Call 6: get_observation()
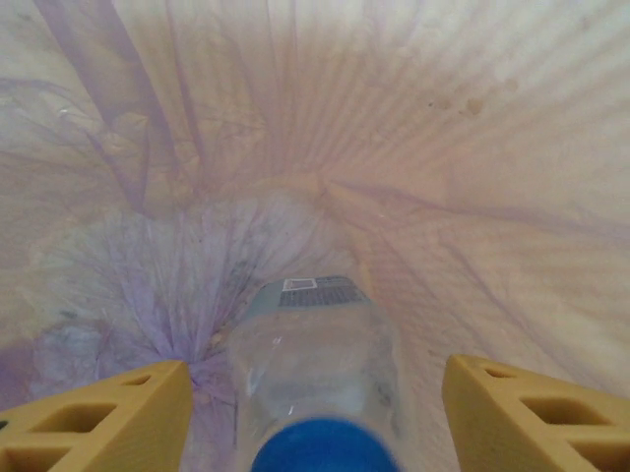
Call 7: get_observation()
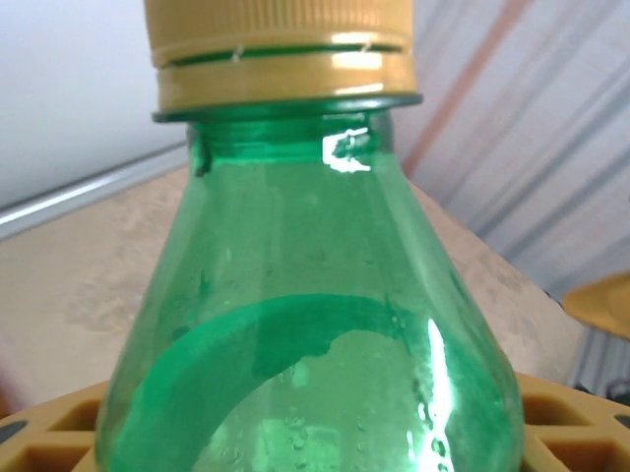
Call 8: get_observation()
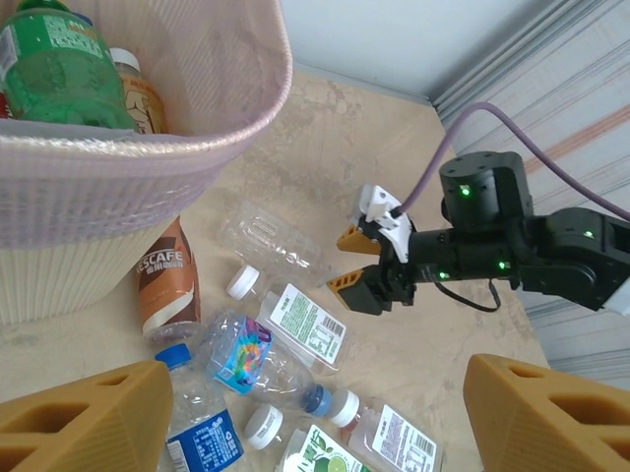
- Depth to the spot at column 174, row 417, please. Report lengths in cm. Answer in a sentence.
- From where the picture was taken, the spot at column 174, row 417 is about 32.7 cm away.
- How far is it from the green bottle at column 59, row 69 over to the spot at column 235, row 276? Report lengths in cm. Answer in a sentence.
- Measured point to point, the green bottle at column 59, row 69 and the spot at column 235, row 276 are 27.1 cm apart.
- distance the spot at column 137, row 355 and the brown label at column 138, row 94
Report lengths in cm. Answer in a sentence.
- The Euclidean distance from the spot at column 137, row 355 to the brown label at column 138, row 94 measures 24.0 cm.
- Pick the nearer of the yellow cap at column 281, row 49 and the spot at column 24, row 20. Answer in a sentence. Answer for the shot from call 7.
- Weighing the yellow cap at column 281, row 49 against the spot at column 24, row 20 for camera distance, the nearer is the yellow cap at column 281, row 49.
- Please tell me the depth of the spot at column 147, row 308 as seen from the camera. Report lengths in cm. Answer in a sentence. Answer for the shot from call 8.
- Along the camera's viewing axis, the spot at column 147, row 308 is 34.4 cm out.
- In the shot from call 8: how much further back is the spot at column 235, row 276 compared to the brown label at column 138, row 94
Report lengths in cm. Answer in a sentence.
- The spot at column 235, row 276 is farther from the camera than the brown label at column 138, row 94 by 15.4 cm.
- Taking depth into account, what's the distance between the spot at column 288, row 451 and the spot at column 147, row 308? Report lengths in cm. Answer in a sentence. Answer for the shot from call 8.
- The distance of the spot at column 288, row 451 from the spot at column 147, row 308 is about 19.2 cm.
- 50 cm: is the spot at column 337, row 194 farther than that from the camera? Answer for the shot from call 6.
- No
